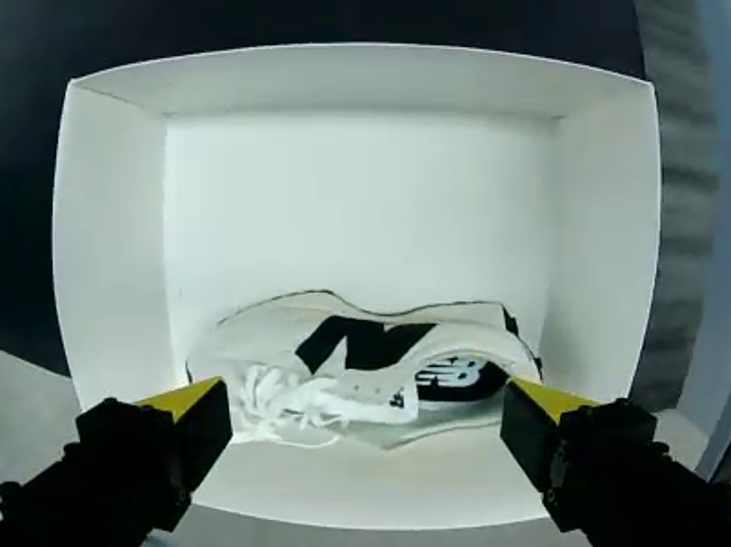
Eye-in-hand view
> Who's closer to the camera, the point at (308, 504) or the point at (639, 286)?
Should be the point at (639, 286).
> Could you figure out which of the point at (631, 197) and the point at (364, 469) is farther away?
The point at (364, 469) is deeper.
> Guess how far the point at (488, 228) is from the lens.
About 32.0 cm from the camera.
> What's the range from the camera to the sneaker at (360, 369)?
26.1 cm or so.
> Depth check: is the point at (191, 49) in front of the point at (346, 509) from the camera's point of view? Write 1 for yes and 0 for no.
0
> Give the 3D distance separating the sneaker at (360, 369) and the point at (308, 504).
10.5 cm or so.
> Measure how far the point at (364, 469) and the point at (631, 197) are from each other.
That's roughly 26.0 cm.
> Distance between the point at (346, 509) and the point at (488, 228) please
About 25.1 cm, straight-line.
